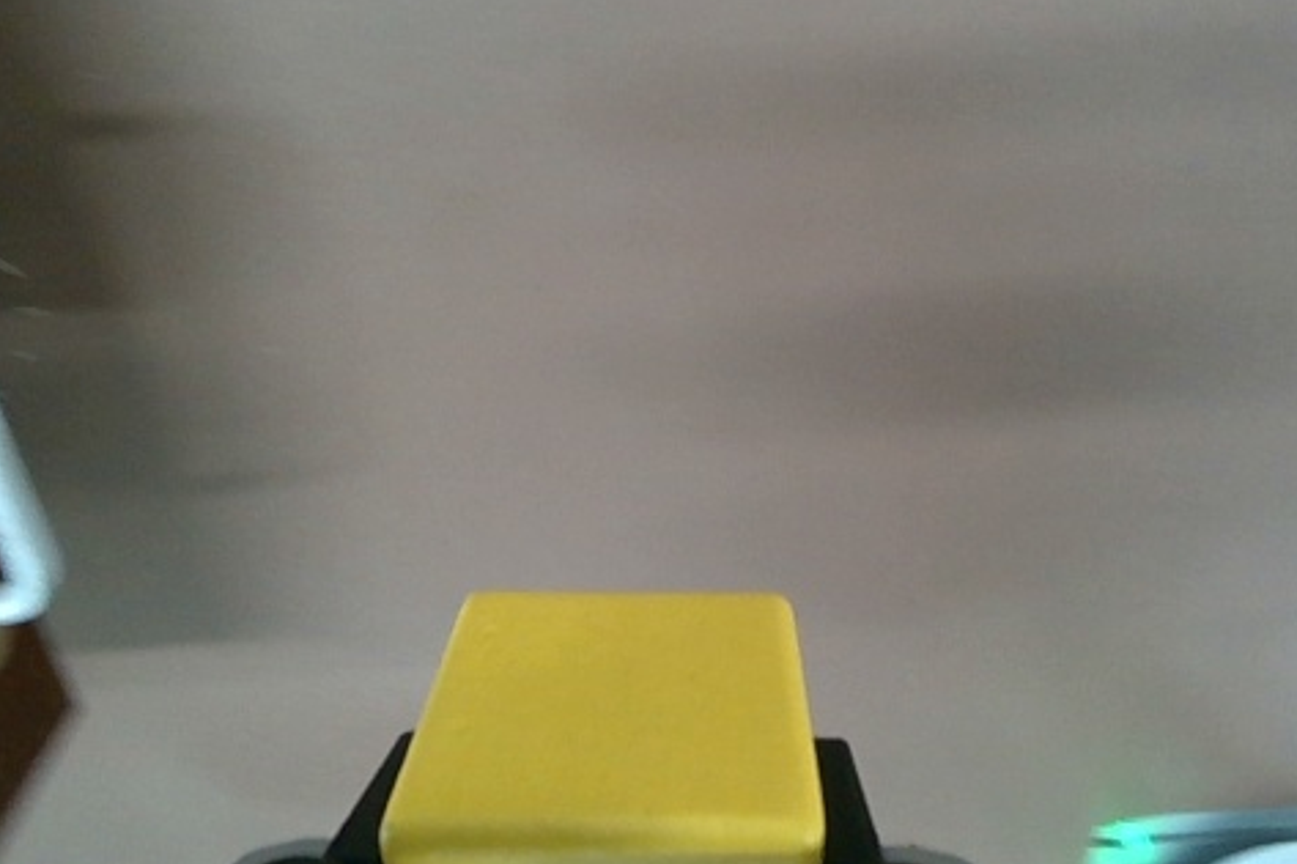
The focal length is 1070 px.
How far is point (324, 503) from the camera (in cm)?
51.3
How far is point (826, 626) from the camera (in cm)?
55.9
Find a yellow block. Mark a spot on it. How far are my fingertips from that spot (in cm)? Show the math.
Where the fingertips would meet: pixel (630, 796), depth: about 16.4 cm
Yellow block: pixel (604, 816), depth: about 11.6 cm
Forward = object depth - fingertip depth = 11.6 - 16.4 = -4.8 cm
Right of the fingertips: about 0.0 cm
Down from the fingertips: about -1.5 cm
Distance = sqrt(forward^2 + right^2 + down^2) = sqrt((-4.8)^2 + 0.0^2 + (-1.5)^2) = 5.0 cm
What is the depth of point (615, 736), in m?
0.129
